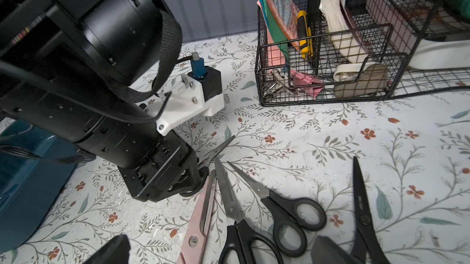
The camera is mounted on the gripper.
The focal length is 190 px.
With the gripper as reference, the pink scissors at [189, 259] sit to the left.
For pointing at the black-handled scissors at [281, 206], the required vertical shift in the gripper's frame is down.
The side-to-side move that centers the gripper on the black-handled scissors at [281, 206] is 6.9 centimetres to the right.
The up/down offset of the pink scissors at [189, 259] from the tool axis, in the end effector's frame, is 12.8 centimetres down.
